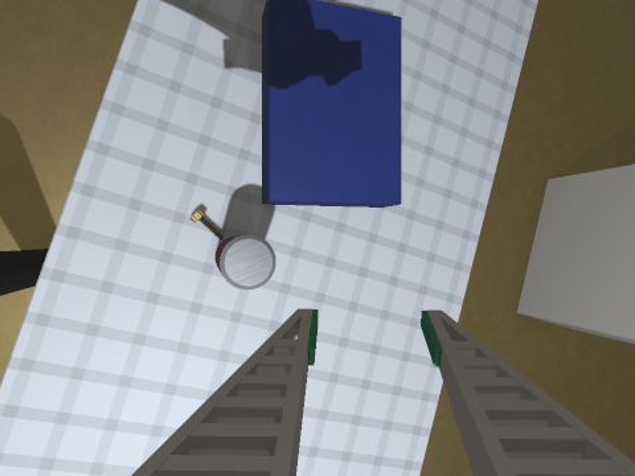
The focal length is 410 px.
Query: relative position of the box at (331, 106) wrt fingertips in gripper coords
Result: 22 mm to the left, 52 mm up, 398 mm forward
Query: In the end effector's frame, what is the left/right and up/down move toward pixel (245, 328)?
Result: 132 mm to the left, 214 mm down
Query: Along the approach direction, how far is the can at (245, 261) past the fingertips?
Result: approx. 234 mm
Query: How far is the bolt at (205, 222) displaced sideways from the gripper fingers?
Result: 173 mm to the left
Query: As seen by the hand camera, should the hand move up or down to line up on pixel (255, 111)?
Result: up
